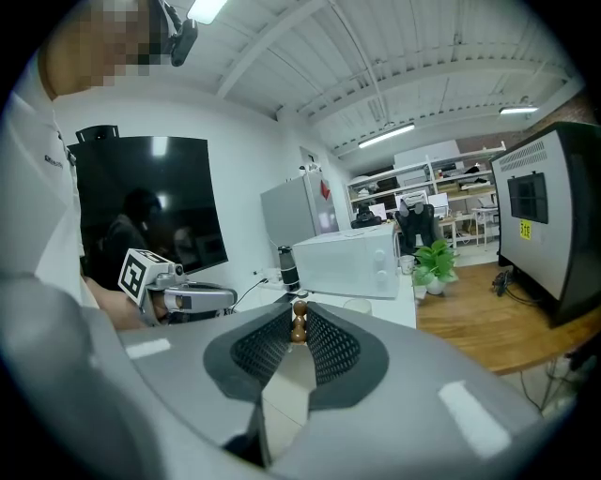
how far behind point column 396, row 300, depth-wise, is point column 328, row 115?
(1) 2.64 m
(2) 1.43 m
-> (2)
Which has the lower depth value, point column 385, row 120 or point column 263, row 157?
(1) point column 263, row 157
(2) point column 385, row 120
-> (1)
Range to point column 341, row 183?
(1) 6.30 m
(2) 3.32 m
-> (2)
Point column 235, row 208 or point column 296, row 163: which one is nearer the camera?
(1) point column 296, row 163
(2) point column 235, row 208
-> (2)
What's the 3D distance point column 385, row 120 to point column 235, row 208?
(1) 5.86 m
(2) 3.35 m
-> (2)
Measure point column 263, row 157 to point column 341, row 183, straight line.
(1) 2.37 m
(2) 0.73 m
(3) 1.31 m
(4) 4.29 m
-> (1)
